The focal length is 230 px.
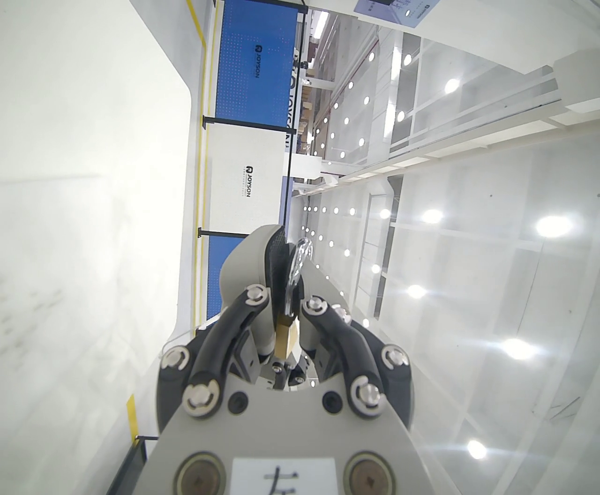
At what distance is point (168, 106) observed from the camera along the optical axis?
1.279 ft

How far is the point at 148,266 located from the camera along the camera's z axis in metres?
0.397

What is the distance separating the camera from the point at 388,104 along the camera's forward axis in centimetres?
649.5

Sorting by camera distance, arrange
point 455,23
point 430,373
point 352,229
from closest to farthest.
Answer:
point 455,23 → point 430,373 → point 352,229

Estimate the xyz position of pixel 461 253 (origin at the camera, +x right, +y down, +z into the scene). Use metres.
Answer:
(3.950, 0.139, 5.069)

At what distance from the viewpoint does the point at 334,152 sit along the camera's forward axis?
954.4cm

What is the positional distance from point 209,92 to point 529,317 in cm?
649.9

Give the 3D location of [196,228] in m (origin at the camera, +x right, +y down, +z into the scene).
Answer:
(-1.298, -0.271, 3.041)

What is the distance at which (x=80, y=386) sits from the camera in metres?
0.245

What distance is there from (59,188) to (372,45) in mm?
9871

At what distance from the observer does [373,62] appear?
23.667ft

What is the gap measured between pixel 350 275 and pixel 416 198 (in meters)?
3.834

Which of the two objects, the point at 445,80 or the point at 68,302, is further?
the point at 445,80

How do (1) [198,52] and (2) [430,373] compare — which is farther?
(2) [430,373]

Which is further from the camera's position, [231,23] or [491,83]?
[491,83]

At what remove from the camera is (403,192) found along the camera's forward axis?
6668 mm

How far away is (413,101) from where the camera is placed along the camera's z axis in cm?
597.3

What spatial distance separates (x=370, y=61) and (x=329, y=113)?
2.649 metres

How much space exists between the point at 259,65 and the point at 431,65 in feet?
17.095

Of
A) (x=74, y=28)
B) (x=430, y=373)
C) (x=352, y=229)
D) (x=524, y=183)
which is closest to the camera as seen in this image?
(x=74, y=28)

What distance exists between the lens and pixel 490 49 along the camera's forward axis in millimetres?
2426

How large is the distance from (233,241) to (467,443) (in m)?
6.890

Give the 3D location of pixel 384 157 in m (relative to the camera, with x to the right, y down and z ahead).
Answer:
(2.848, -2.780, 6.798)
